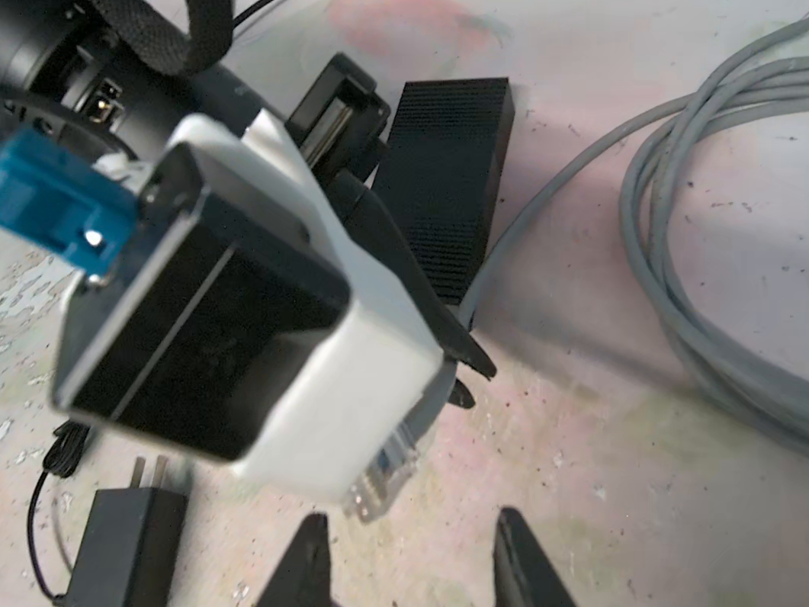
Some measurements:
To land the fingertips on the black plug at 118,590, translate the gripper 11.8 cm to the left, 13.2 cm down and 7.0 cm forward.
Only counting the approach direction, the ribbed black box at 438,177 is forward of the fingertip plane by 20.2 cm.
To reach the ribbed black box at 438,177, the hand has to go right.
